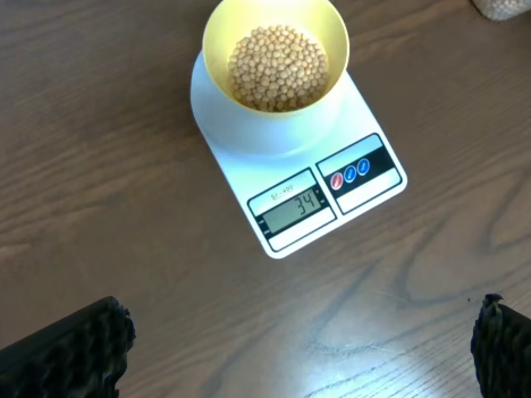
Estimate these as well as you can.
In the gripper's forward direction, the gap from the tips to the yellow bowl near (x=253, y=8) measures 29.1 centimetres.
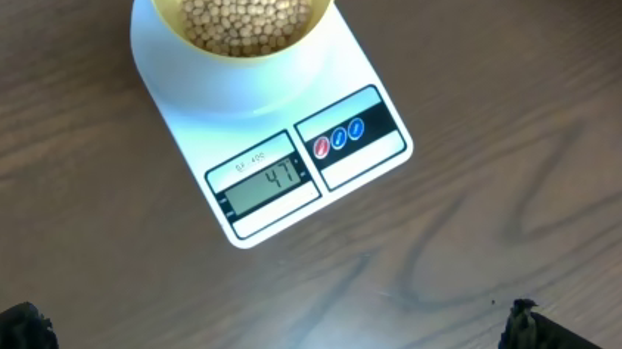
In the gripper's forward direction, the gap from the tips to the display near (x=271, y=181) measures 23.3 centimetres.
